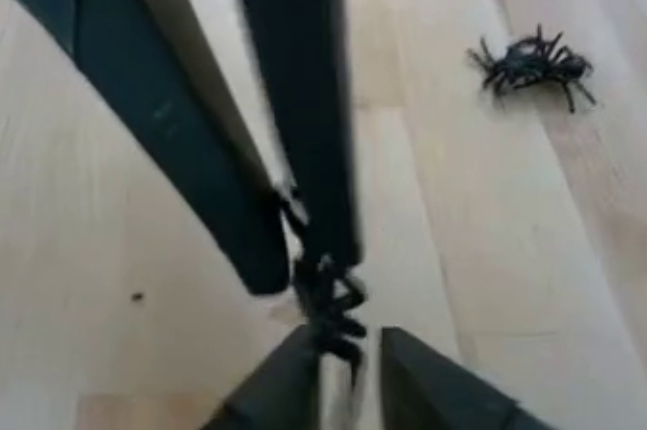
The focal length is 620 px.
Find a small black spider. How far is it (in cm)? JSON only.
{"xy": [540, 60], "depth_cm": 21.1}
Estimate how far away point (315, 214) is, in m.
0.074
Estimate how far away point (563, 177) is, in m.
0.183
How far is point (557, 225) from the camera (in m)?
0.172
